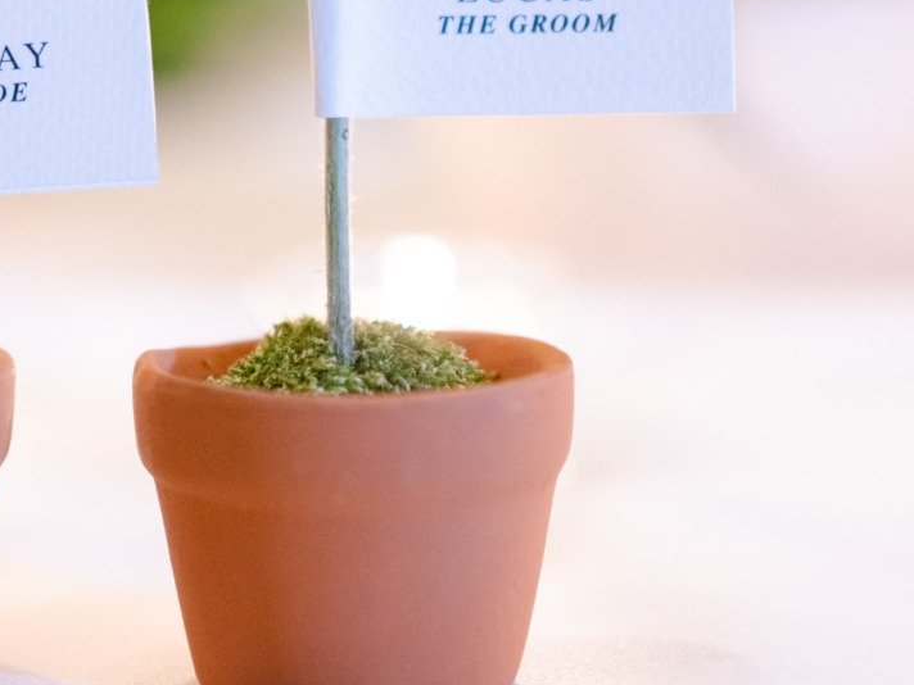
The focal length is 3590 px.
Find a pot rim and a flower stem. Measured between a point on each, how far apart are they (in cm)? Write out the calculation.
Pot rim: at (370, 404), depth ≈ 44.1 cm
Flower stem: at (335, 150), depth ≈ 46.5 cm
Offset in the image plane ≈ 3.0 cm
Depth offset = 46.5 - 44.1 = 2.4 cm
Total distance = sqrt(offset in the image plane^2 + depth offset^2) = sqrt(3.0^2 + 2.4^2) = 3.8 cm
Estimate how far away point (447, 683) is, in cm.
45.2
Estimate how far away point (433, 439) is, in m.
0.442
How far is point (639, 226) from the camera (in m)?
0.727
